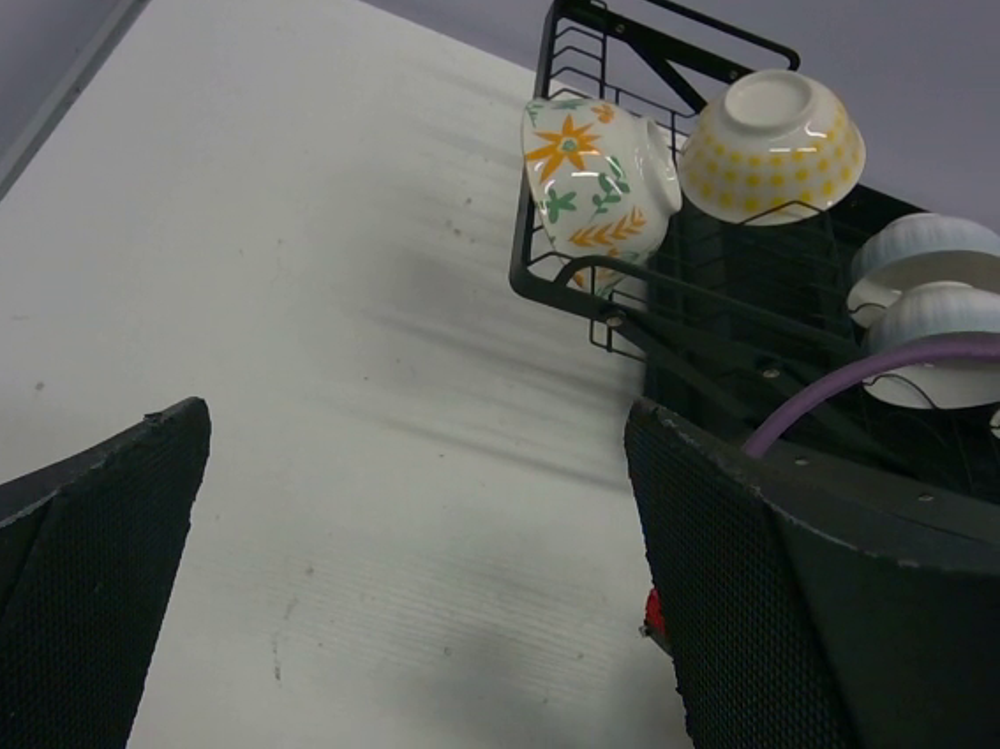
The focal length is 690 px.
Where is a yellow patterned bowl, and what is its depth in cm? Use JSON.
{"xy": [775, 152], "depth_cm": 42.9}
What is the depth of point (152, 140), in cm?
50.8
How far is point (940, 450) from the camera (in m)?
0.53
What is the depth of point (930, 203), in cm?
73.3
